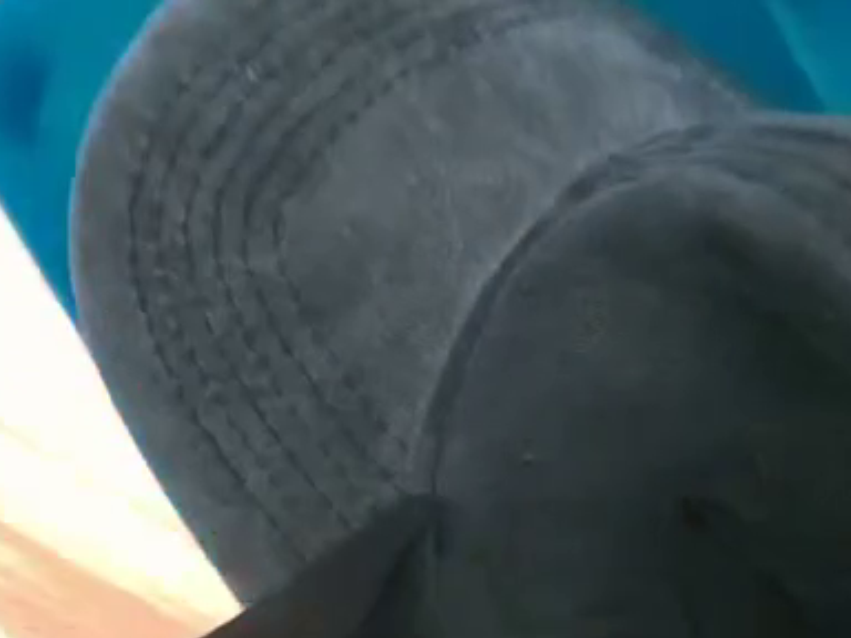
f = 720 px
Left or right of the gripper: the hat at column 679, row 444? In this image, the hat at column 679, row 444 sits on the gripper's right.
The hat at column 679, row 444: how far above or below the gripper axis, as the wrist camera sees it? The gripper's vertical error to the hat at column 679, row 444, expressed in its own frame, is 0.8 cm up.
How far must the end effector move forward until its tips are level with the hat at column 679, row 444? In the gripper's forward direction, the gap from the tips to the hat at column 679, row 444 measures 1.2 cm.
